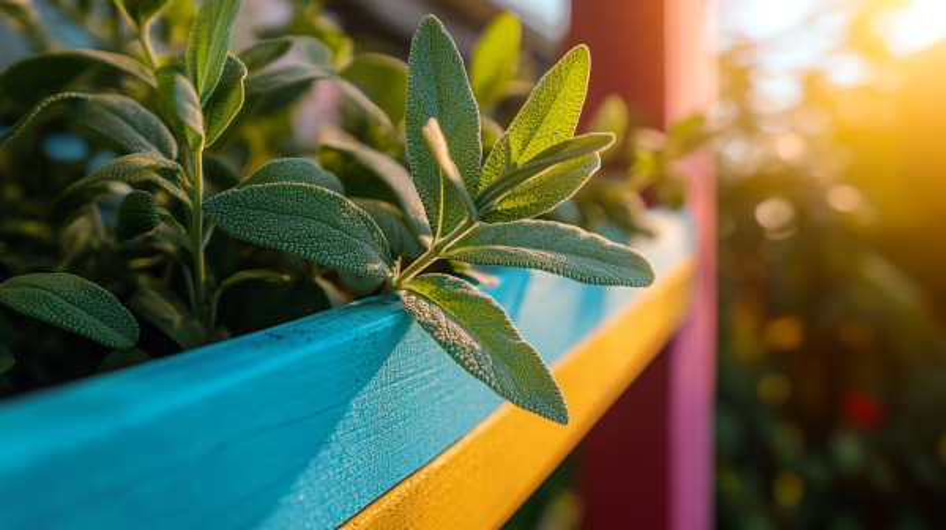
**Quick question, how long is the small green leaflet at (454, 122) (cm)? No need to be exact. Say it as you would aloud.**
Six centimetres

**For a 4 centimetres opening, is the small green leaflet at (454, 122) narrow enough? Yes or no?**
Yes

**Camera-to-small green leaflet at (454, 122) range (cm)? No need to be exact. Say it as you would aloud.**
Eighteen centimetres

